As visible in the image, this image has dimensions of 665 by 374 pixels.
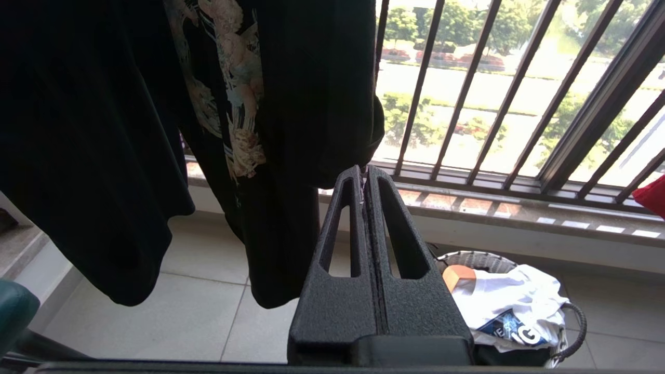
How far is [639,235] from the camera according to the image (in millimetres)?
1206

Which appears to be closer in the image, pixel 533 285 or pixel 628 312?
pixel 533 285

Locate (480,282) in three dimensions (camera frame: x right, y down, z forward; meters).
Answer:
(0.357, 0.222, 0.806)

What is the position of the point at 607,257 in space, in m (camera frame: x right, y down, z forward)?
(1.096, 0.270, 1.326)

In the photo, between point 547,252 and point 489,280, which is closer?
point 489,280

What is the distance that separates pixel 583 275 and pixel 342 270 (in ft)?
3.31

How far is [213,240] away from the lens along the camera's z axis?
56.49 inches

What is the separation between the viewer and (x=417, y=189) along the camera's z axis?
1.30 meters

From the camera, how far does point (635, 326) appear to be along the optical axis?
49.69 inches

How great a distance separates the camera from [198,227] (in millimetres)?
1469

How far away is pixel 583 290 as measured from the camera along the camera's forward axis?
1.35 m

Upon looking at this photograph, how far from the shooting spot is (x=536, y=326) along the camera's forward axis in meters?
0.73

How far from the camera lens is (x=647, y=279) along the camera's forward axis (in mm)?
1379

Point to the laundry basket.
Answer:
(581,332)

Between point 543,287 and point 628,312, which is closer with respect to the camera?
point 543,287

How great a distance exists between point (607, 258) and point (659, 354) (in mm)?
348

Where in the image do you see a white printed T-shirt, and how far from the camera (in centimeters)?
(514, 306), 75.8 centimeters

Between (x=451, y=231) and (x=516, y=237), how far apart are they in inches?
9.74

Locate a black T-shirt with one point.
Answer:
[156,129]

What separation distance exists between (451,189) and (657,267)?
35.17 inches
